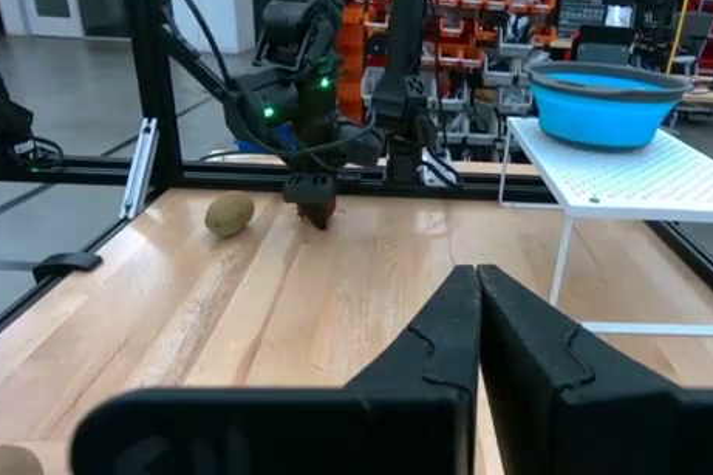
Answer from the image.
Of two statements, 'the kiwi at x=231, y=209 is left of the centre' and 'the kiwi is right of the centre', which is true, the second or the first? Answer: The first
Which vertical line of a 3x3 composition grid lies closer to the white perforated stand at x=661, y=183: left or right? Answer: Right
